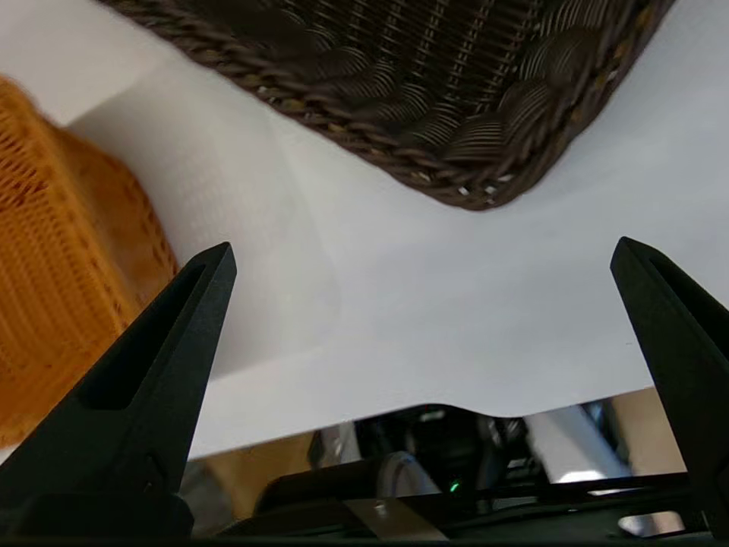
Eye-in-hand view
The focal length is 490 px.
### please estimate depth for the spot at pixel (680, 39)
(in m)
0.293 meters

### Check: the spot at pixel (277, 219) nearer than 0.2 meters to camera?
no

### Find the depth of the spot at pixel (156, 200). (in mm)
441 millimeters

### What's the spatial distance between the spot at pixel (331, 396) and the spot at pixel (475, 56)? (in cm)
28.9 centimeters

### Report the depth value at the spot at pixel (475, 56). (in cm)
30.6 centimeters

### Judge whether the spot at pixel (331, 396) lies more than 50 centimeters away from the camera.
no

